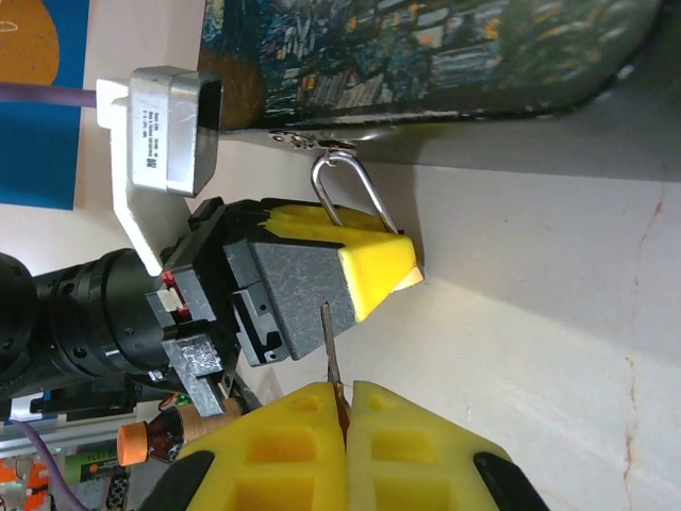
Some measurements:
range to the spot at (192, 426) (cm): 33.0
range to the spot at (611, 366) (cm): 13.1
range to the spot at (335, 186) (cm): 26.9
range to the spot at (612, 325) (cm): 13.2
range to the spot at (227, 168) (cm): 44.2
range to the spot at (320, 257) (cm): 16.3
